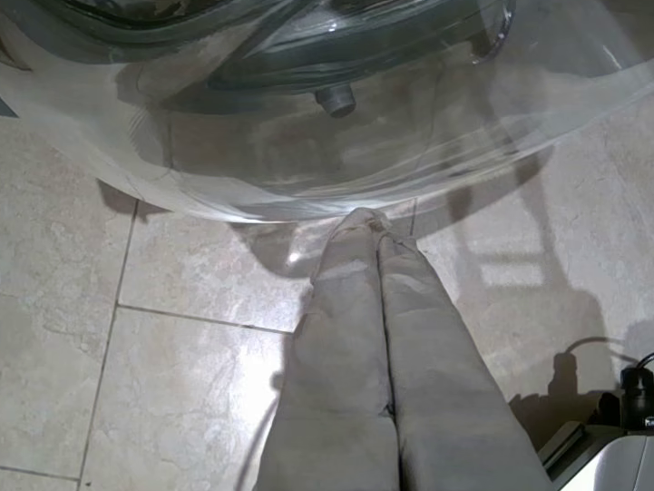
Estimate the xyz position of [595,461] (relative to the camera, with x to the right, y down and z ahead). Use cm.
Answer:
(20.6, 16.6, 44.3)

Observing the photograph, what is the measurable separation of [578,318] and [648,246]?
0.131 metres

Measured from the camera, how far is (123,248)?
0.723 meters

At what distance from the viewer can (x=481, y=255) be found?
28.88 inches

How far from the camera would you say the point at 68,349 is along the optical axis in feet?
2.288

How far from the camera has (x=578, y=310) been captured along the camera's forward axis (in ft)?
2.369

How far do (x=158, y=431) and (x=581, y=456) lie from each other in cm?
46.7

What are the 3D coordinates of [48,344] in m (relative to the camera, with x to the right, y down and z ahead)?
(-0.338, 0.120, 0.697)

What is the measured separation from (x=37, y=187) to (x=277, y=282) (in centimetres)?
32.5

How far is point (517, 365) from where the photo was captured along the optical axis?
70.7cm

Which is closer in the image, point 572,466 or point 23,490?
point 572,466

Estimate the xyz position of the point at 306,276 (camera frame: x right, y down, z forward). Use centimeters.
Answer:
(-2.7, 3.9, 72.7)

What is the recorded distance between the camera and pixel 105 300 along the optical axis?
71.0 centimetres

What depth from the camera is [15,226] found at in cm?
72.3

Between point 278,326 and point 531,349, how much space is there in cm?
30.9

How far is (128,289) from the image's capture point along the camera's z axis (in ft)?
2.342

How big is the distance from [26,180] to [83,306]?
0.178 meters

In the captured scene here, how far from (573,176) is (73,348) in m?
0.659

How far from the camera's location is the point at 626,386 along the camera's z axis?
499mm

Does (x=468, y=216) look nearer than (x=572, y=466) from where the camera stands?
No

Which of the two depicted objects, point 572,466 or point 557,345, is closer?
point 572,466
